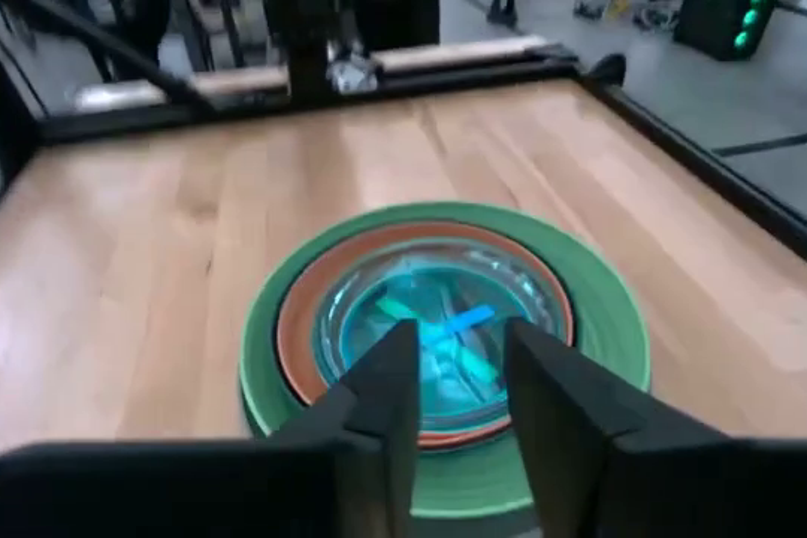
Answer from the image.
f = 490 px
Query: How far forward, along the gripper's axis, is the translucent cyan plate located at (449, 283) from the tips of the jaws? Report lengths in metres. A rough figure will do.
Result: 0.23 m
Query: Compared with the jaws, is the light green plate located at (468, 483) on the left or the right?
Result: right
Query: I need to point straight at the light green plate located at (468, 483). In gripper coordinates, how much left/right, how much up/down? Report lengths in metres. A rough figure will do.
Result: 0.02 m right, then 0.12 m down
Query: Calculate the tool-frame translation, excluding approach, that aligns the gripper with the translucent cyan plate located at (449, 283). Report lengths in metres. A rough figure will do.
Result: 0.02 m right, then 0.08 m down
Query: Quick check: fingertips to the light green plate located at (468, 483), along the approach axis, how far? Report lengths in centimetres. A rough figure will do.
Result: 9 cm
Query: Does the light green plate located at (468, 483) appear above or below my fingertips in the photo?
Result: below
